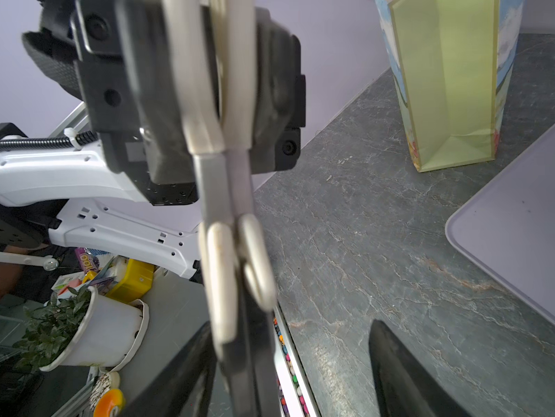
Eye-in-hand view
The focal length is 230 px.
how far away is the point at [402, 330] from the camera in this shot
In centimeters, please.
About 31.5 centimeters
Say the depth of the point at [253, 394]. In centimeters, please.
About 6.8 centimeters
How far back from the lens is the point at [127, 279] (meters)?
About 0.691 meters
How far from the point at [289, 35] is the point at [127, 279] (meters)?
About 0.791 meters
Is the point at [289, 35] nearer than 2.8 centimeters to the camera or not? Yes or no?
No
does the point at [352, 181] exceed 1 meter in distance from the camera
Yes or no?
No
